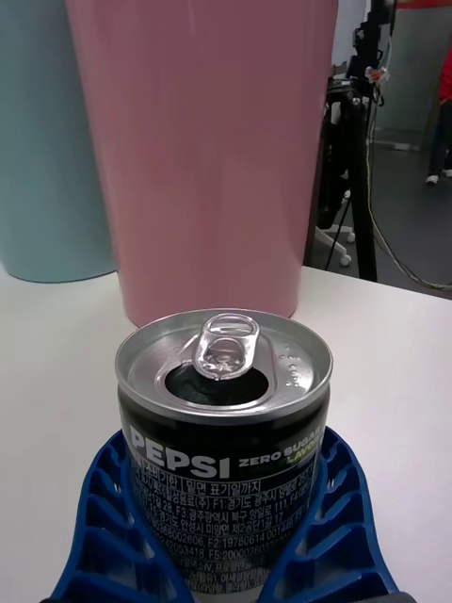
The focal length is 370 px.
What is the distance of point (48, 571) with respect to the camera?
14.3 cm

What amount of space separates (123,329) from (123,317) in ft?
0.05

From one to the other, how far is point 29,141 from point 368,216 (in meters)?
0.64

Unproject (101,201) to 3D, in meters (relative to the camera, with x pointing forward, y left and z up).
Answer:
(0.324, 0.106, 0.091)

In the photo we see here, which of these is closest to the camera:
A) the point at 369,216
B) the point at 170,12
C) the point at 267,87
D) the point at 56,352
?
the point at 170,12

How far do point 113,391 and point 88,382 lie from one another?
0.02 m

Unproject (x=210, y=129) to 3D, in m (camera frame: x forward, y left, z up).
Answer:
(0.186, 0.006, 0.088)

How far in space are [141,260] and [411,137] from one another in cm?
610.4

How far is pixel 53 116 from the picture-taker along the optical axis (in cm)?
27.3

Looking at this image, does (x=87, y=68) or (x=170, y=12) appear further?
(x=87, y=68)

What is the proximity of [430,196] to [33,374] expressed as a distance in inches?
157.70

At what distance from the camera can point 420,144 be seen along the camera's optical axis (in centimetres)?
507.7

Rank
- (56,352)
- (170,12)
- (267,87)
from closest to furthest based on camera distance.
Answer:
(170,12), (267,87), (56,352)

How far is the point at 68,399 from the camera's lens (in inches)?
8.68

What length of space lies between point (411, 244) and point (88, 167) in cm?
260.5

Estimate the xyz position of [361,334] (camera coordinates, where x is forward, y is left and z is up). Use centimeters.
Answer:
(27.6, -10.4, -2.2)

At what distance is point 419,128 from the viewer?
5072mm

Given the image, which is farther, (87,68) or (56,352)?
(56,352)

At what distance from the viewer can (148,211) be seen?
0.22 metres

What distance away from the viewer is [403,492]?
0.559ft

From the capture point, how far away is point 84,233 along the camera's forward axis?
0.33 meters

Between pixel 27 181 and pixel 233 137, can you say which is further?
pixel 27 181

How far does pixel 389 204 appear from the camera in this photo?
3.25m
